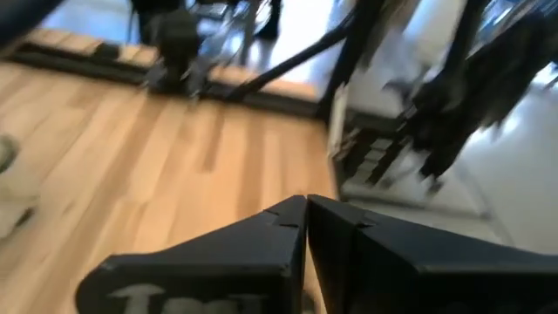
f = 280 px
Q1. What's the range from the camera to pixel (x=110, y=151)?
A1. 48.9 centimetres

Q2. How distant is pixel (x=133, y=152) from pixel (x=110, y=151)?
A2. 3.8 centimetres

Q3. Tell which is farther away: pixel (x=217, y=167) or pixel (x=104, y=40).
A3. pixel (x=104, y=40)

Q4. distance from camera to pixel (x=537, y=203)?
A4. 211.8 centimetres

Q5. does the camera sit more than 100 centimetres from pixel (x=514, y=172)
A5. yep

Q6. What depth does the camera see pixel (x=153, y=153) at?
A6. 50.8 centimetres

